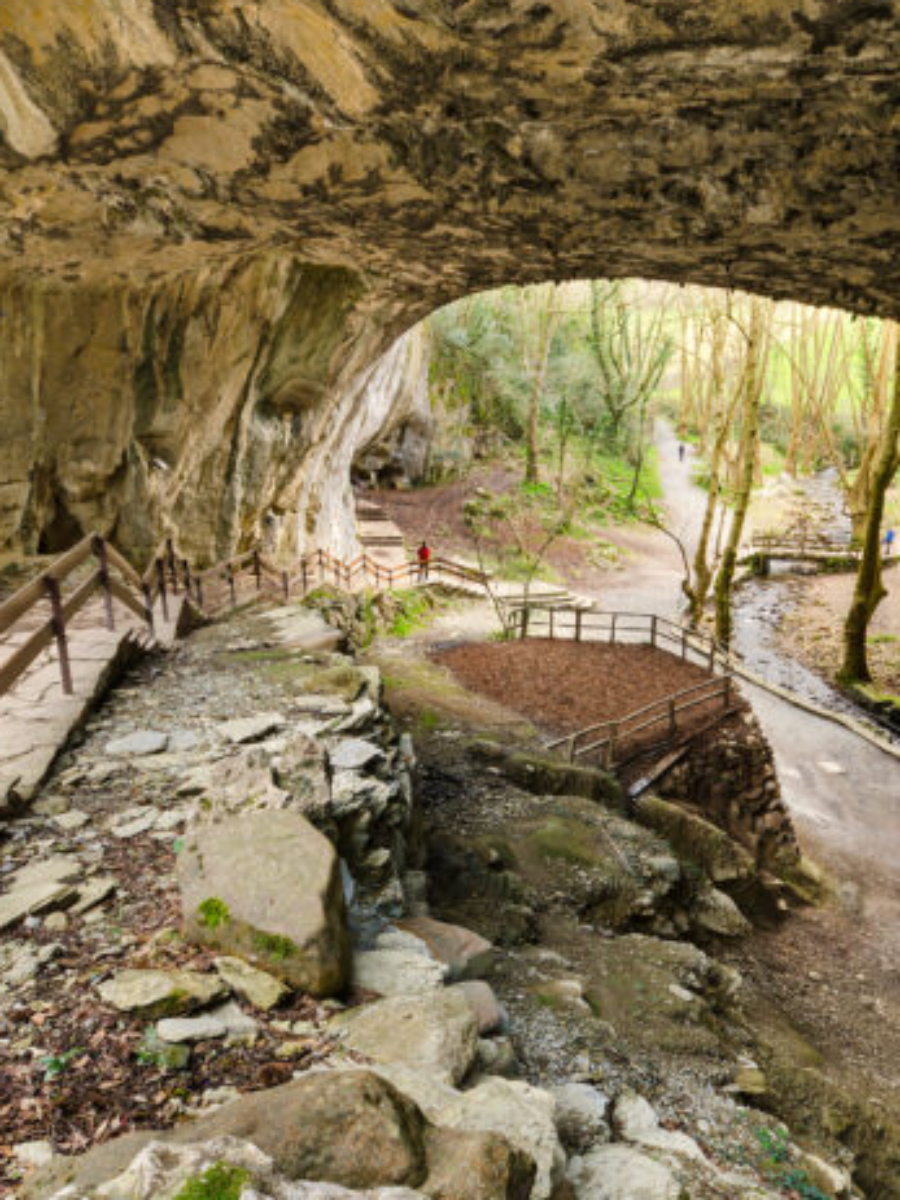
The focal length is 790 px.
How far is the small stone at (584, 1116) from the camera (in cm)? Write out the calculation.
Edge pixels: (580, 1082), (580, 1150)
Real size ≈ 26.7 cm
Size in the image = 1150 - 1082 = 68 px
Distance = focal length · real size / size in the image = 790 · 26.7 / 68 = 310.2 cm
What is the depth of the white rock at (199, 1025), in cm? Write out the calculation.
Edge pixels: (152, 1030), (259, 1023)
Real size ≈ 34.5 cm
Size in the image = √((259 - 152)² + (1030 - 1023)²) = 107 px
Distance = focal length · real size / size in the image = 790 · 34.5 / 107 = 254.7 cm
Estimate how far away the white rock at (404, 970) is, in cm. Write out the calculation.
Edge pixels: (351, 975), (446, 966)
Real size ≈ 38.2 cm
Size in the image = √((446 - 351)² + (975 - 966)²) = 95 px
Distance = focal length · real size / size in the image = 790 · 38.2 / 95 = 317.7 cm
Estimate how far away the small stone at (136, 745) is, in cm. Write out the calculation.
Edge pixels: (105, 746), (168, 740)
Real size ≈ 37.3 cm
Size in the image = √((168 - 105)² + (746 - 740)²) = 63 px
Distance = focal length · real size / size in the image = 790 · 37.3 / 63 = 467.7 cm
